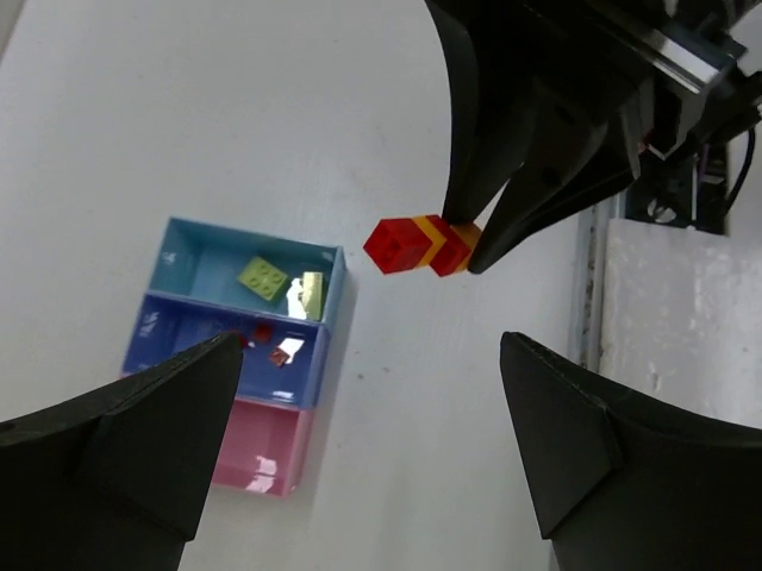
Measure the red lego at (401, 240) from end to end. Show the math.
Real span ≈ 2.4 cm
Endpoints: (377, 265), (417, 225)
Span in the image = sqrt((417 - 377)^2 + (265 - 225)^2) = 57 px
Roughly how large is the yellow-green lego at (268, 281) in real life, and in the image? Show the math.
Real span ≈ 4.8 cm
Endpoints: (245, 266), (283, 292)
Span in the image = sqrt((283 - 245)^2 + (292 - 266)^2) = 46 px
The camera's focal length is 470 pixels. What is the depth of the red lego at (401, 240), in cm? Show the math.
Distance from the camera = focal length * real span / span in the image = 470 * 2.4 / 57 = 19.8 cm
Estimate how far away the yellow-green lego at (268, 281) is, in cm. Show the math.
Distance from the camera = focal length * real span / span in the image = 470 * 4.8 / 46 = 49.0 cm
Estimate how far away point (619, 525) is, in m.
0.074
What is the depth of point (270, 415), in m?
0.460
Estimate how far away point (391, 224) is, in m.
0.185
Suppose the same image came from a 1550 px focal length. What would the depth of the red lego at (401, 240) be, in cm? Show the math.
Distance from the camera = focal length * real span / span in the image = 1550 * 2.4 / 57 = 65.3 cm
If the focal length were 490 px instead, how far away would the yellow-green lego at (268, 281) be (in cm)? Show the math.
Distance from the camera = focal length * real span / span in the image = 490 * 4.8 / 46 = 51.1 cm
